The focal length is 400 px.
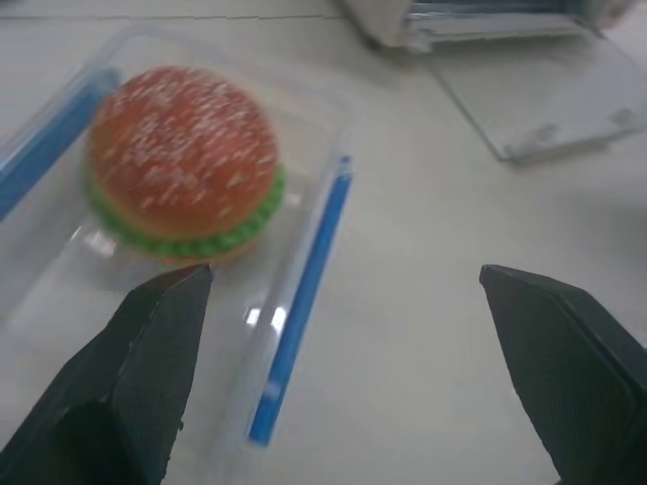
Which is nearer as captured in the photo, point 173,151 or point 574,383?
point 574,383

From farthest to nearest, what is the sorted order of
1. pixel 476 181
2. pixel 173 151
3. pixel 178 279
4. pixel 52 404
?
pixel 476 181
pixel 173 151
pixel 178 279
pixel 52 404

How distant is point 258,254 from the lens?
0.209 m

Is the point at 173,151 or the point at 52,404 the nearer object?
the point at 52,404

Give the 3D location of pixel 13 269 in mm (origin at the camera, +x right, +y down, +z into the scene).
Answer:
(-146, 12, 185)

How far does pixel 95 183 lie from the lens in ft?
0.547

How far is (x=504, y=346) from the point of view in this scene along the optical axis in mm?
90

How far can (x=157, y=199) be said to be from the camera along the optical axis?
0.161 metres

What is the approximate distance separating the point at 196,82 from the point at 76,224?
9.5 cm

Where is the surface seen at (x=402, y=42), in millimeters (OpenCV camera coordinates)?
(62, -157, 309)

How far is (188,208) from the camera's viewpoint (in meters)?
0.164

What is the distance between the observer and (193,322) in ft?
0.287

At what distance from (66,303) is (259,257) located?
3.61 inches

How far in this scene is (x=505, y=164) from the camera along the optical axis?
27.9 centimetres

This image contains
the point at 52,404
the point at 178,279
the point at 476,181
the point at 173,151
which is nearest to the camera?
the point at 52,404

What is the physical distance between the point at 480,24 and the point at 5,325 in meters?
0.363

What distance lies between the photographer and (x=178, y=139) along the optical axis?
163 mm

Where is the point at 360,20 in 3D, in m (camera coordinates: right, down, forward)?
(0.030, -0.182, 0.321)

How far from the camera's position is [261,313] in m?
0.194

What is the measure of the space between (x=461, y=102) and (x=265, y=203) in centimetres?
19.6

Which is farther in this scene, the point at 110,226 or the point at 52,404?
the point at 110,226

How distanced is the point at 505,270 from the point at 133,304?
8.2 cm

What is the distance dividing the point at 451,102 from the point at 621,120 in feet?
0.484
